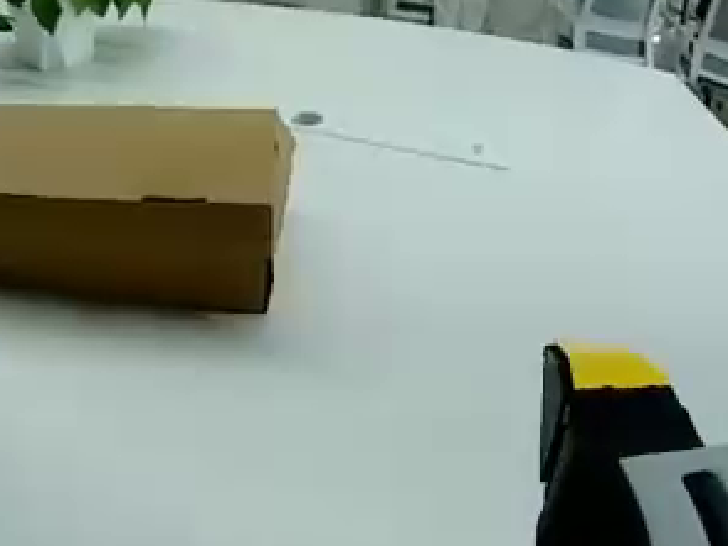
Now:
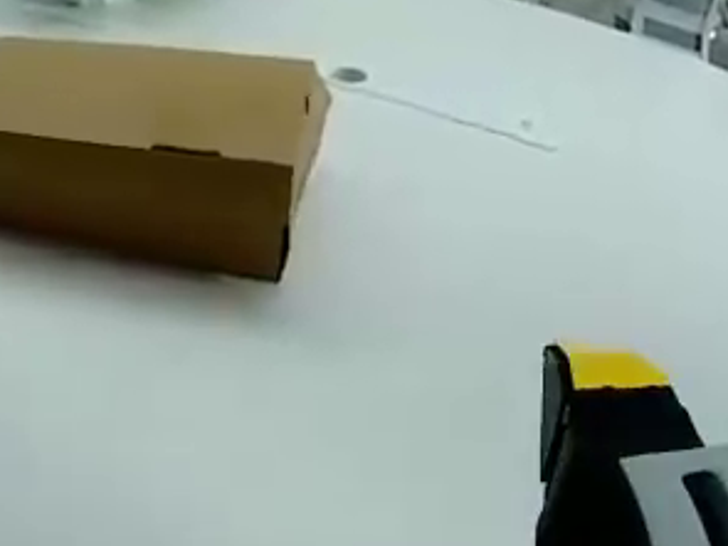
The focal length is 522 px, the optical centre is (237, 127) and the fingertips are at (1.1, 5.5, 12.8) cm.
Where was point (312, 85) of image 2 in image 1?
[278, 131]
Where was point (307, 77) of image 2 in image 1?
[272, 125]
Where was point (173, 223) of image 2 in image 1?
[163, 268]
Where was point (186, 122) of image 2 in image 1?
[167, 173]
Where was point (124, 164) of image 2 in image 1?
[115, 216]
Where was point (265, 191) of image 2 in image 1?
[249, 231]
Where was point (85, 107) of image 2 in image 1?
[72, 167]
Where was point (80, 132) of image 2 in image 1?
[70, 189]
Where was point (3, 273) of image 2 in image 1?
[4, 327]
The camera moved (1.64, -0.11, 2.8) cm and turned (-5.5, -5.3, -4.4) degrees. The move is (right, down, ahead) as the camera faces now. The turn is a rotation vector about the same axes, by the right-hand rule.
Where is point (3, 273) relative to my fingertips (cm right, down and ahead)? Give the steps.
Same point in image 1: (4, 327)
Lens distortion: too large to triangulate
Estimated depth ≈ 32.3 cm
Right of the camera ≈ -16.1 cm
Down from the camera ≈ 10.0 cm
From the fingertips = (right, down, depth) − fingertips = (-16.1, 10.0, 32.3) − (1.1, 5.5, 12.8) = (-17.2, 4.5, 19.5) cm
Between the fingers? no
